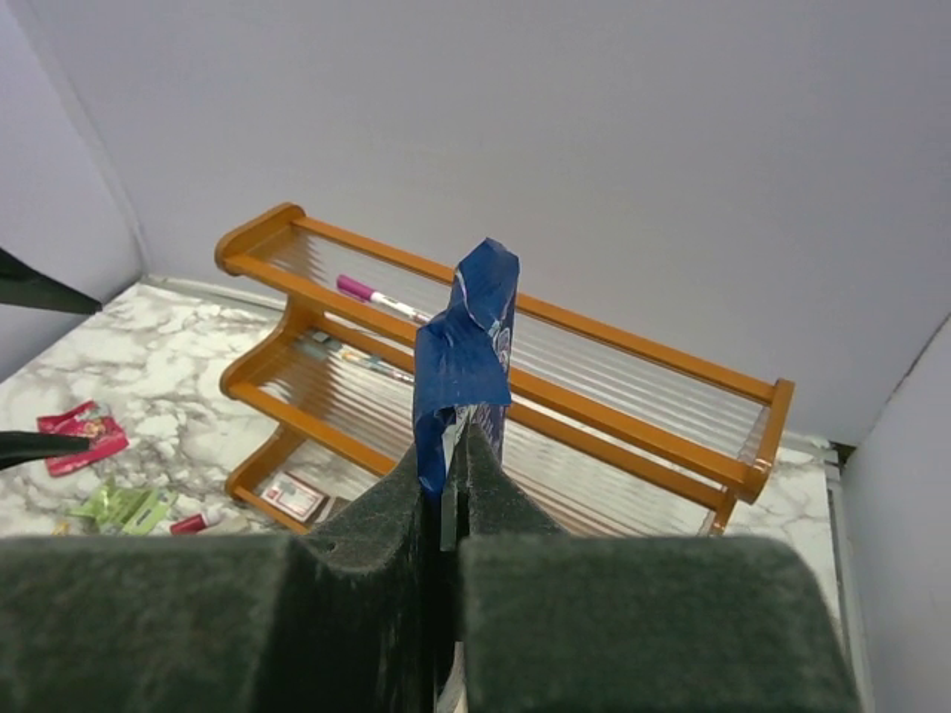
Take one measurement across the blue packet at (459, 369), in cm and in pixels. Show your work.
Real size: about 2.1 cm
Edges: (415, 367), (507, 373)
Apparent size = sqrt((507 - 415)^2 + (373 - 367)^2) = 92 px
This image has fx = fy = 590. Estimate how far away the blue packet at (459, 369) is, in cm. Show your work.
Distance from the camera = focal length * real size / apparent size = 590 * 2.1 / 92 = 13.5 cm
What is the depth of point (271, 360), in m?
0.639
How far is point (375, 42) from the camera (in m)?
0.650
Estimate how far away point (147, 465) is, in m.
0.719
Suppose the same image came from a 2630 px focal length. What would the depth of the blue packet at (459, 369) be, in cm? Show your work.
Distance from the camera = focal length * real size / apparent size = 2630 * 2.1 / 92 = 60.0 cm
